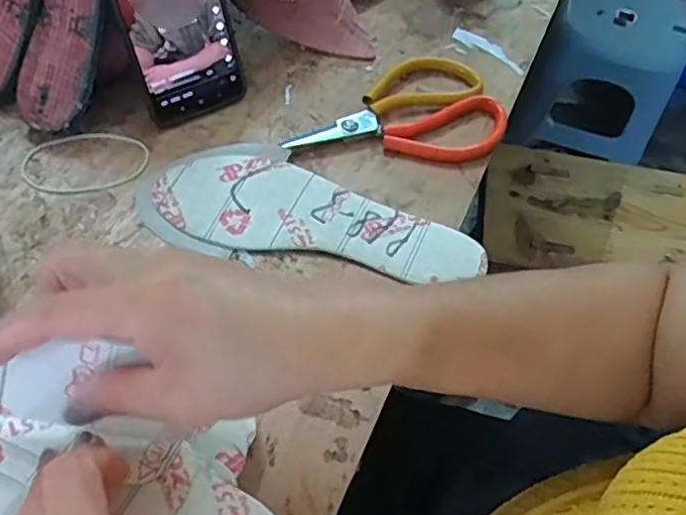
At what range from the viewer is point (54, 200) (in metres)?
0.439

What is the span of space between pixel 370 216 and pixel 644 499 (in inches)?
9.99

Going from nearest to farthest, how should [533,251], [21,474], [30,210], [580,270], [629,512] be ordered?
1. [629,512]
2. [21,474]
3. [580,270]
4. [30,210]
5. [533,251]

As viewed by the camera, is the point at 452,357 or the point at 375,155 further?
the point at 375,155

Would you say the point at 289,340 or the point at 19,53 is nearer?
the point at 289,340

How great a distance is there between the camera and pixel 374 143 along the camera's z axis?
485 mm

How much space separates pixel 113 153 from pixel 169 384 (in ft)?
0.882

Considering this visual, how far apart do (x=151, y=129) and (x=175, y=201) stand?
7.4 cm

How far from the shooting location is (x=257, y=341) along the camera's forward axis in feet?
0.832

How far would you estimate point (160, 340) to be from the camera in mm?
241

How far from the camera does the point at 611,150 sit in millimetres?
1413

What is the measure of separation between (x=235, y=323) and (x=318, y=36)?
14.13 inches

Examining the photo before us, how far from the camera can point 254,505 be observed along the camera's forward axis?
301 mm

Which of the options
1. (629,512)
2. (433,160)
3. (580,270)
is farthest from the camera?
(433,160)

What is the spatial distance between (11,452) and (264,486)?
0.418 feet

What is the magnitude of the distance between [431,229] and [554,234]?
392 mm

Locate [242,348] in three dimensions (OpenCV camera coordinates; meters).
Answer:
(-0.040, 0.036, 0.252)

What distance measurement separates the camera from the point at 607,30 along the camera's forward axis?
4.087 ft

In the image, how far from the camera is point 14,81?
1.521 feet

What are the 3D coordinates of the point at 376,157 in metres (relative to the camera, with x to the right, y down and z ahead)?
(0.025, -0.075, 0.483)

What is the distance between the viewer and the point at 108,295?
0.802ft

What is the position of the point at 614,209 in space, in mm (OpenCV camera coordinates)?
(345, -61, 814)

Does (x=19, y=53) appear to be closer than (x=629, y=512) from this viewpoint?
No
